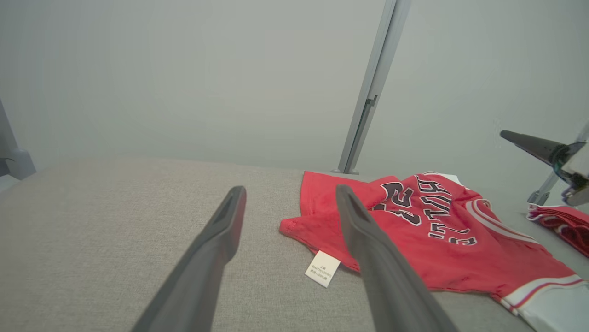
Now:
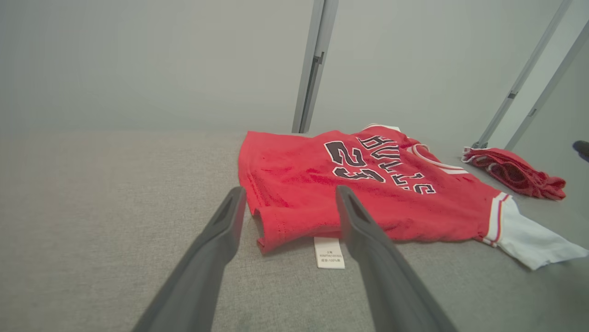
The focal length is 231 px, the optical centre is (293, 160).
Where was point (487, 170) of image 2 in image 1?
[556, 232]
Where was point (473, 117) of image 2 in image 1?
[535, 165]
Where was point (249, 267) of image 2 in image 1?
[320, 320]
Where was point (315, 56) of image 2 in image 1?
[368, 98]
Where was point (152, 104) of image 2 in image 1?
[215, 135]
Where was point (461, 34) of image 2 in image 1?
[522, 79]
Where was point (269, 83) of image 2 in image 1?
[321, 121]
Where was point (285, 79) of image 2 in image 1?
[337, 118]
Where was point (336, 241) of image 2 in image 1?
hidden
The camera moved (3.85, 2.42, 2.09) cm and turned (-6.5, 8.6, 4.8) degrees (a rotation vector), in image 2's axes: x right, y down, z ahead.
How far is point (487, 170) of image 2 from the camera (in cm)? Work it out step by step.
Match in image 1: (556, 232)
Lens distortion: too large to triangulate
Depth ≈ 45.1 cm
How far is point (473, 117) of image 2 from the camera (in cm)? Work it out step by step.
Match in image 1: (535, 165)
Lens distortion: too large to triangulate
Depth ≈ 101.8 cm
